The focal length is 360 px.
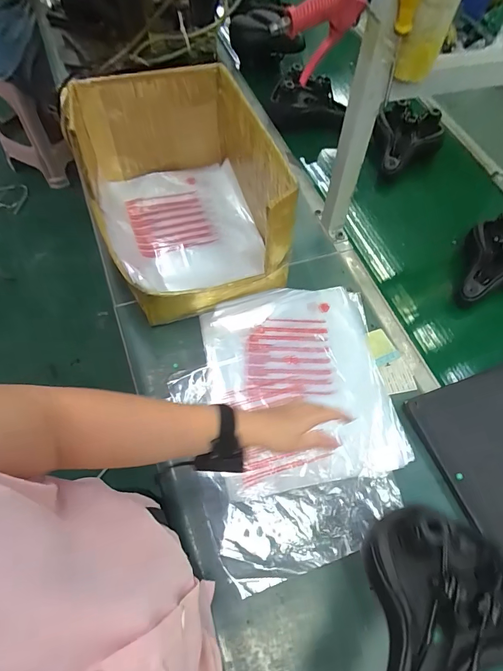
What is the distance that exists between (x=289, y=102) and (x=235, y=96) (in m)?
0.364

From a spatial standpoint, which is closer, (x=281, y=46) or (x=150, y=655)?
(x=150, y=655)

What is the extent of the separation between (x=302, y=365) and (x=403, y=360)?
20.2cm

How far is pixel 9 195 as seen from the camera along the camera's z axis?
1.767m

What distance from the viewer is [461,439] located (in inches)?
23.11

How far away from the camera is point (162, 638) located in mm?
192

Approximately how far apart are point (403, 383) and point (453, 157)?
674 millimetres

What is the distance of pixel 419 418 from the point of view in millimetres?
615

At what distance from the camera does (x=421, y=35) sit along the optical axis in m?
0.587

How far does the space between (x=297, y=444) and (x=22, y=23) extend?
5.076 ft

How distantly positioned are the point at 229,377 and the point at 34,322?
112.4 centimetres

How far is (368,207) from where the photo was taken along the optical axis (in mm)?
1000

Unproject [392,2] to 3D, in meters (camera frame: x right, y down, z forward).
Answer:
(0.195, -0.428, 0.563)

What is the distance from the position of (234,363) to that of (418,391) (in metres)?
0.354

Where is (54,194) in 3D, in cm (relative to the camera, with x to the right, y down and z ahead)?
(-85.0, -56.9, 179.7)

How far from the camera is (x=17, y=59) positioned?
1.396 meters

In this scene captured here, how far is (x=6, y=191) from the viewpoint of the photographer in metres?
1.769

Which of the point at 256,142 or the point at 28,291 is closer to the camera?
the point at 256,142

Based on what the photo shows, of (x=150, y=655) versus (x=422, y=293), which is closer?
(x=150, y=655)

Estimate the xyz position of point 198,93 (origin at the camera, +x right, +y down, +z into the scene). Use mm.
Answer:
(-97, -454, 826)

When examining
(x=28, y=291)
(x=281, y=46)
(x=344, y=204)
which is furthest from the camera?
(x=28, y=291)

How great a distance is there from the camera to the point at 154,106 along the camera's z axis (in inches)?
32.85

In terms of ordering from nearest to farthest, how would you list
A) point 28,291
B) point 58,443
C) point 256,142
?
point 58,443
point 256,142
point 28,291
